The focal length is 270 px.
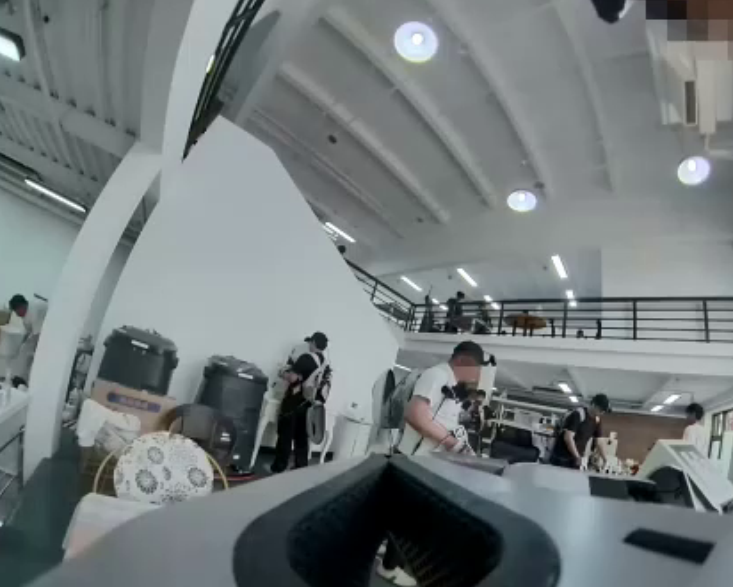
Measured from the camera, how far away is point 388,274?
8.434 meters

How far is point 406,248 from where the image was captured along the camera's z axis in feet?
26.410

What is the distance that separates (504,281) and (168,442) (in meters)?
8.526

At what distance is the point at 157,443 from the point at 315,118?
600.3 cm

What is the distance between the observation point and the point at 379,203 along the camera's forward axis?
719.7 centimetres

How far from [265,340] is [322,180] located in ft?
17.187

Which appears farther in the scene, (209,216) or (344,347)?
(344,347)

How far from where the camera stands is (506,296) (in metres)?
8.296

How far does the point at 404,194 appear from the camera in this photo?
21.727 ft

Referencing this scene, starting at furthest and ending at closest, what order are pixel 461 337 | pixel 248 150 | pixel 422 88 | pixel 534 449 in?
pixel 461 337
pixel 422 88
pixel 248 150
pixel 534 449

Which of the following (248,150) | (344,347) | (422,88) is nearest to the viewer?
(248,150)

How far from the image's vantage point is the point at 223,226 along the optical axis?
264.8 cm

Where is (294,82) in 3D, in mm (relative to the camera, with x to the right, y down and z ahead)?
(-1334, -3897, 4303)

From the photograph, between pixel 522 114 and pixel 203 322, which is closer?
pixel 203 322

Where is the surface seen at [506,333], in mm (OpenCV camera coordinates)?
(3011, 819, 5317)

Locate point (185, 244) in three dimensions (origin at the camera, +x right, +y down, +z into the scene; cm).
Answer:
(-176.2, -51.2, 238.7)

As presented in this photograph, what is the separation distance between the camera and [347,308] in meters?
3.676

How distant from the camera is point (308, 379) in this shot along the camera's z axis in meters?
2.384

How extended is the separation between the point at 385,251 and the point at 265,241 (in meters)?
5.936

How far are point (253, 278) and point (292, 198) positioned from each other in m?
1.127

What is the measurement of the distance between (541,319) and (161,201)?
20.524ft

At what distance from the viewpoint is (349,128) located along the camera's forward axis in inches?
199.13
